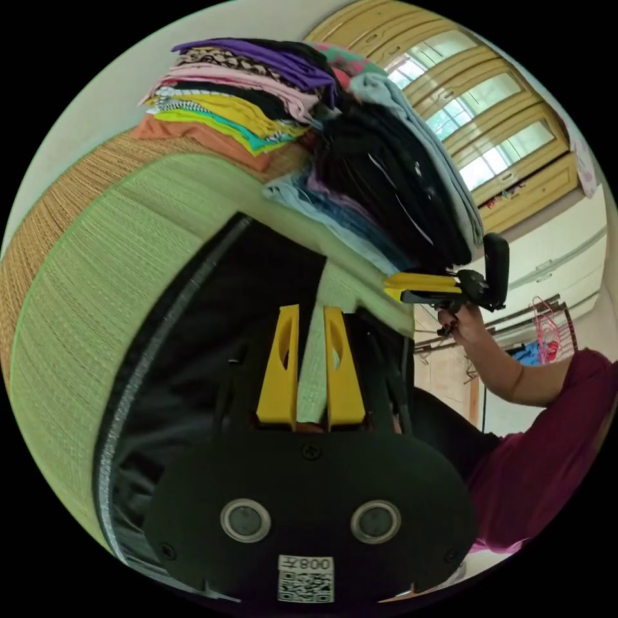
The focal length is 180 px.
Please tell me the depth of the spot at [314, 328] as seen from the camera. Reply in plain English.
The depth is 37.4 centimeters.
From this vantage point, how far off is the spot at [177, 398]? Reply in plain English.
Its depth is about 21.7 centimeters.
Where along the depth axis is the spot at [212, 356], counting from the camera? Reply in plain English.
About 26.3 centimeters.
If you measured from the camera, how much farther would the spot at [379, 297] be than the spot at [321, 407]? Reply in plain English.
19.3 centimeters farther.
